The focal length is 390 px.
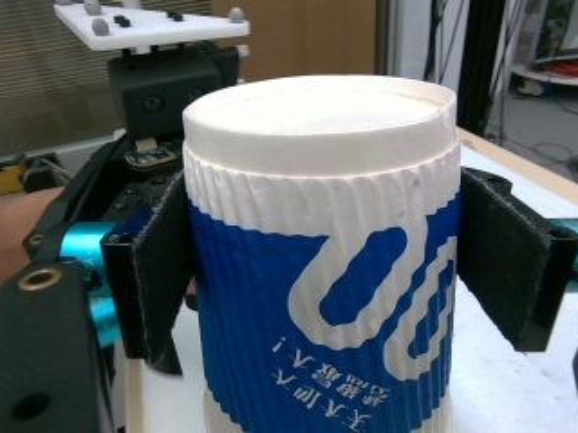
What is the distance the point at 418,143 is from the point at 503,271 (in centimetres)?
3.5

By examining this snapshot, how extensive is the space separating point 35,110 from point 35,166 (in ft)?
1.80

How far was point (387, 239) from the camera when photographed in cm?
7.3

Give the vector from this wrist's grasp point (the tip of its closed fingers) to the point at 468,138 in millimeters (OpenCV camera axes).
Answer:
(293, -141, 544)

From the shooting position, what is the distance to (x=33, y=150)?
235.3 cm

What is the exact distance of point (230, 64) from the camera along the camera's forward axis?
183 millimetres

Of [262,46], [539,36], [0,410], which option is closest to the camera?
[0,410]

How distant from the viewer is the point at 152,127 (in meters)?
0.17

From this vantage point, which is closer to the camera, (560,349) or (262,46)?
(560,349)

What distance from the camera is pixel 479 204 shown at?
91 millimetres

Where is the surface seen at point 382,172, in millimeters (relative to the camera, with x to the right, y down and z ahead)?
(16, -8, 69)

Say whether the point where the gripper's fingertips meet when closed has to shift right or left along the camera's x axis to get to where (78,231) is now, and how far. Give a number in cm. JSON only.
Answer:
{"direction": "left", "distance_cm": 5.6}

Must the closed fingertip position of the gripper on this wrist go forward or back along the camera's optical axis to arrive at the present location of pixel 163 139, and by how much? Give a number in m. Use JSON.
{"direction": "forward", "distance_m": 0.062}

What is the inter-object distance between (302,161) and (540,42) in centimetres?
336.6

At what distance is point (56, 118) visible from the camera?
7.628 feet

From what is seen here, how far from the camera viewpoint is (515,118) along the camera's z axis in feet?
7.59

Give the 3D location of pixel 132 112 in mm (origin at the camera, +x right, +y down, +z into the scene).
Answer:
(-63, -42, 158)

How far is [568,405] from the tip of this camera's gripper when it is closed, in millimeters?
278

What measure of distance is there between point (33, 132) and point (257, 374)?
2738 millimetres

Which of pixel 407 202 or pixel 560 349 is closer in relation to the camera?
pixel 407 202

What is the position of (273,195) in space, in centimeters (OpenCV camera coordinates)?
(-0.3, -0.4, 7.0)

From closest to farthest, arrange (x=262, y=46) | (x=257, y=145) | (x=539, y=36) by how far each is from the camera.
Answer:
(x=257, y=145), (x=262, y=46), (x=539, y=36)

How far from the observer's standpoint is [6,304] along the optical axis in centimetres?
6.3

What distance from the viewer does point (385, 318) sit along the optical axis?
0.08 metres

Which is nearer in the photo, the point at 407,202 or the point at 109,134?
the point at 407,202

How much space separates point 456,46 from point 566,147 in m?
1.07

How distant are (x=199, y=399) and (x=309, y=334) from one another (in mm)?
270
